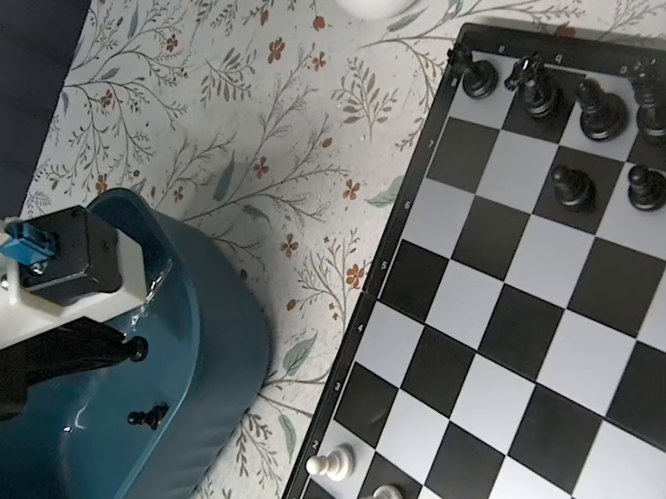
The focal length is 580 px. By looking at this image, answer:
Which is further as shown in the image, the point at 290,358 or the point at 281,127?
the point at 281,127

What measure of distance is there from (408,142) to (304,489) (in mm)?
188

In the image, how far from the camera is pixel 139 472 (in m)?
0.319

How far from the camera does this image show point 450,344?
26.9 cm

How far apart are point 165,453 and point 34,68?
18.43 inches

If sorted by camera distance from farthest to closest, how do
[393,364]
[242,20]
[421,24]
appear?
[242,20] → [421,24] → [393,364]

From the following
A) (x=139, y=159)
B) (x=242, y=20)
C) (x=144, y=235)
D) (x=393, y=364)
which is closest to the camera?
(x=393, y=364)

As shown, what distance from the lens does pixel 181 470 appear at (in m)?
0.348

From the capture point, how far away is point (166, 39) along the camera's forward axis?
20.40 inches

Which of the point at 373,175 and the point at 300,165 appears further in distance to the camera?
the point at 300,165

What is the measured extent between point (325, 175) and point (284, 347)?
0.102 meters

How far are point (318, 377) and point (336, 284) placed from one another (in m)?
0.052

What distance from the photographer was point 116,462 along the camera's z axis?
0.443 meters

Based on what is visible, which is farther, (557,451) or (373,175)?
(373,175)

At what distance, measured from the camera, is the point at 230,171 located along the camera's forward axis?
16.90 inches

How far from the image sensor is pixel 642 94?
20.4 cm

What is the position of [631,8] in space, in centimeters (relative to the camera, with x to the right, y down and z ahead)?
(14.0, -10.6, 26.2)

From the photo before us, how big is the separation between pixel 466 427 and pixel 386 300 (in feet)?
0.249

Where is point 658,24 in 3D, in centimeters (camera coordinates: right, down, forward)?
(14.8, -9.6, 25.1)

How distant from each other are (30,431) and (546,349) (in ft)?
1.310

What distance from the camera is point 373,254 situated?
332 mm

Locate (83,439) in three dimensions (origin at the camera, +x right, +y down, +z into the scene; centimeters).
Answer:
(-18.7, 13.8, 47.4)

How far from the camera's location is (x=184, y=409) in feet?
1.024
